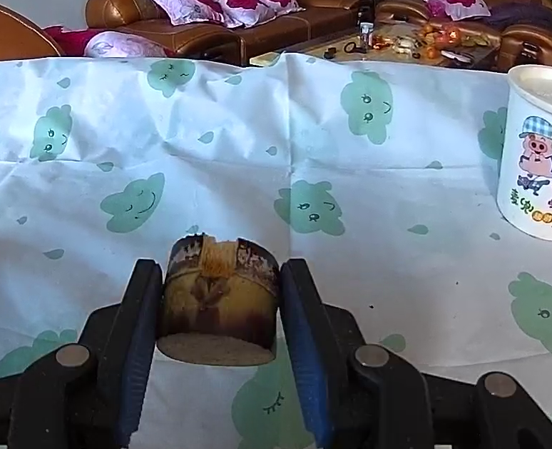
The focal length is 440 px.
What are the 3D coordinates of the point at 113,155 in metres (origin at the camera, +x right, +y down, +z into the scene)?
(-0.138, -0.056, 0.350)

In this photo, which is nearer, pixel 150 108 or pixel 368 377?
pixel 368 377

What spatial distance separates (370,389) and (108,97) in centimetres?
36.3

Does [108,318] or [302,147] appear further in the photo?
[302,147]

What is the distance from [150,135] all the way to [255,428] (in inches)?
10.77

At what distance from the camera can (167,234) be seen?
27.0cm

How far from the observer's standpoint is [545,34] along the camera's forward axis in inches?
98.97

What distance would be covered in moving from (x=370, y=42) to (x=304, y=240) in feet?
5.96

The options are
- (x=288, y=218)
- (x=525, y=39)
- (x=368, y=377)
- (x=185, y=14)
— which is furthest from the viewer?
(x=525, y=39)

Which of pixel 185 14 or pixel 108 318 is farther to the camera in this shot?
pixel 185 14

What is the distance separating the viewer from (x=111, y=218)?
11.18 inches

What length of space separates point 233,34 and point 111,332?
7.929 ft

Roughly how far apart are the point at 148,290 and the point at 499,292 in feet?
0.67

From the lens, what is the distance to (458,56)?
5.787ft

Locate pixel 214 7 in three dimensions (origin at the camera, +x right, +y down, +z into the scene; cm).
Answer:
(-34.6, -128.1, 235.3)

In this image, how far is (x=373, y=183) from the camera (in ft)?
1.05

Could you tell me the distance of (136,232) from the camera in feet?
0.90

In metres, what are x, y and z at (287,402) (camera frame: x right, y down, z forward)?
(0.006, 0.072, 0.168)

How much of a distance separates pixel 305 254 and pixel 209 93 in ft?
0.57

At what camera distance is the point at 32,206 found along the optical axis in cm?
28.6

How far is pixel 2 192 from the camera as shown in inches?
11.78

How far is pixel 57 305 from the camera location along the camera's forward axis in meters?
0.21

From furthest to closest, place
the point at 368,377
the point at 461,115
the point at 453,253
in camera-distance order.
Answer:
1. the point at 461,115
2. the point at 453,253
3. the point at 368,377
